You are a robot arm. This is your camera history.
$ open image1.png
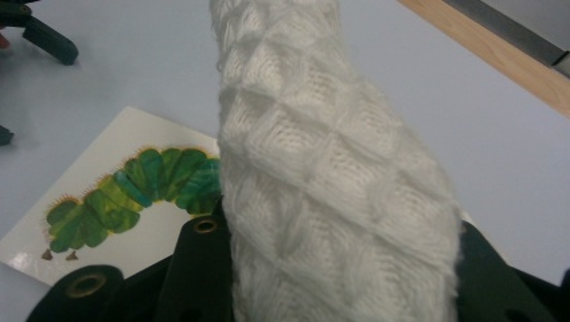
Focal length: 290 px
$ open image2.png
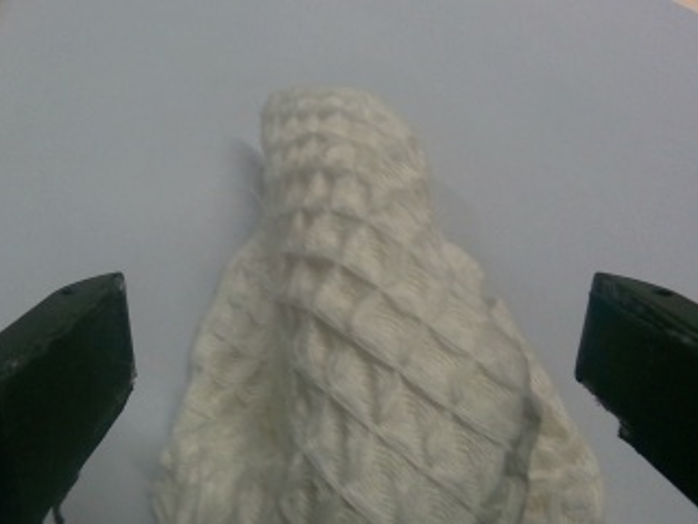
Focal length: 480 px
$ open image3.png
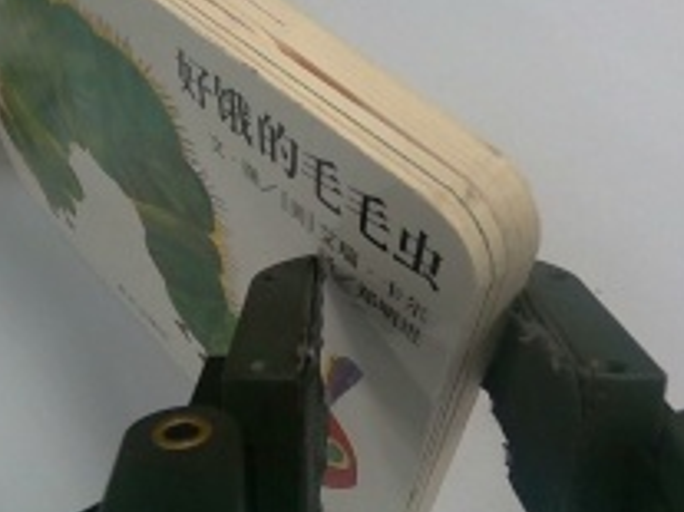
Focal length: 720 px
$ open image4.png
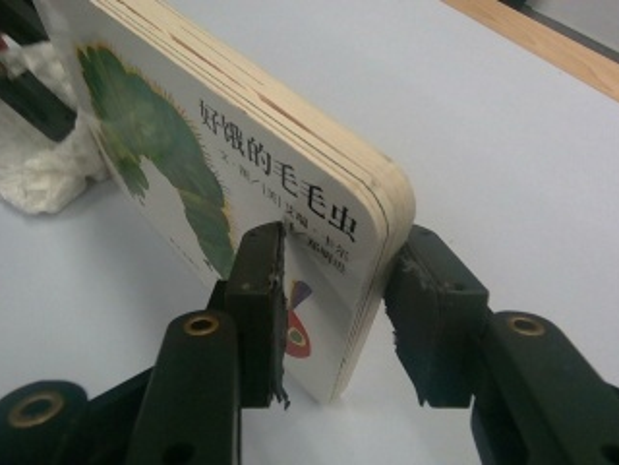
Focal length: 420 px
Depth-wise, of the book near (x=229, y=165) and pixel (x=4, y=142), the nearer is the book near (x=229, y=165).
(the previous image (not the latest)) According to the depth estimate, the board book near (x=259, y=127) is 8.8 cm from the camera.
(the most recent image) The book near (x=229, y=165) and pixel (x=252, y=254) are 2.6 cm apart.
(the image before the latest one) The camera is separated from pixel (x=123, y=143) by 14.3 cm.
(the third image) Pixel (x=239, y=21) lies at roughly 8.8 cm from the camera.
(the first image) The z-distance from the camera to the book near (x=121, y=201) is 19.1 cm.
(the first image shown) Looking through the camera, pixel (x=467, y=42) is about 36.6 cm away.
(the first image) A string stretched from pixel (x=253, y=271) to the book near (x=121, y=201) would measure 16.0 cm.
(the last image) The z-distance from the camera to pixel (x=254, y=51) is 33.9 cm.
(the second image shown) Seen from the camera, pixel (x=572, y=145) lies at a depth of 22.1 cm.
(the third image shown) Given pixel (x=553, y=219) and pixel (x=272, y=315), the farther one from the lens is pixel (x=553, y=219).
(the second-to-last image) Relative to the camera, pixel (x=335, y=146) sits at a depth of 7.9 cm.
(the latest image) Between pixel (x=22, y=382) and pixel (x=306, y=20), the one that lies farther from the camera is pixel (x=306, y=20).
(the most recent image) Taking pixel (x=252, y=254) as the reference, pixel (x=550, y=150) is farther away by 20.0 cm.
